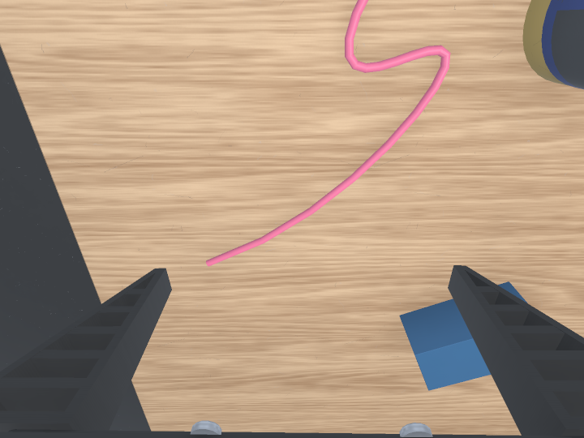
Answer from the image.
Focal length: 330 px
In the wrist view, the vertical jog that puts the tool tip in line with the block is 12.7 cm down.
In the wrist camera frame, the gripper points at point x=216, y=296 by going down.
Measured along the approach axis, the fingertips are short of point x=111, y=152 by 10.6 cm.
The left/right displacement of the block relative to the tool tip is 10.3 cm right.
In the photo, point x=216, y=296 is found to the left of the gripper.
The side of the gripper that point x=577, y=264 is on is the right.
